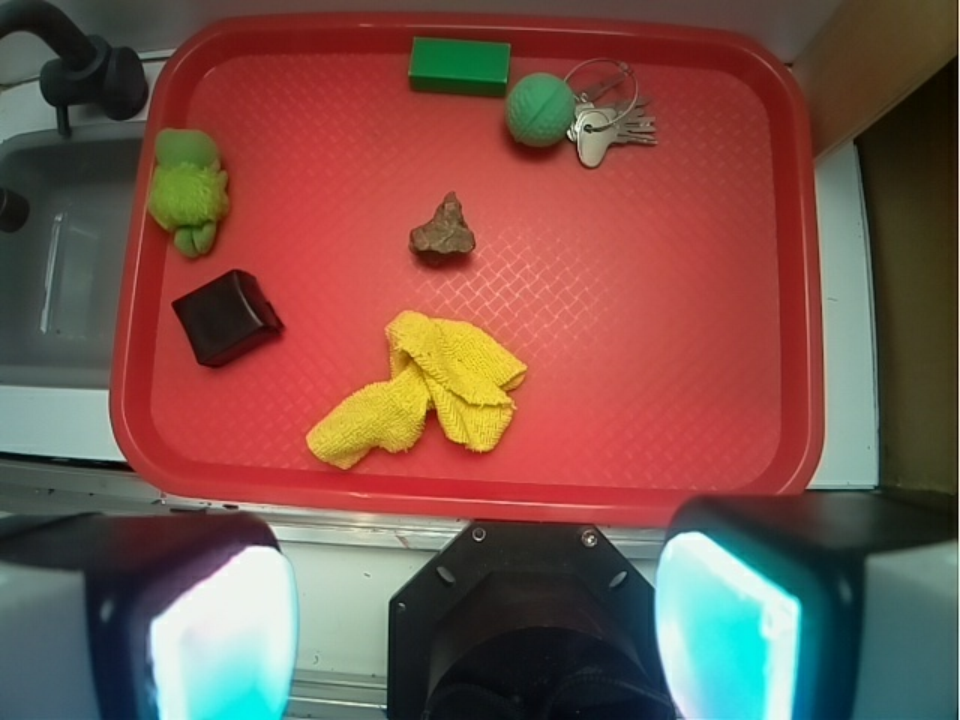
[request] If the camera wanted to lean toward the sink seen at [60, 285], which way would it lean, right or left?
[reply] Left.
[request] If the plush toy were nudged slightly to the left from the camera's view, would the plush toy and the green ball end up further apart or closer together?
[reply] Further apart.
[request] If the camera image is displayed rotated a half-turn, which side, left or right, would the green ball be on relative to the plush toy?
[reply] Left.
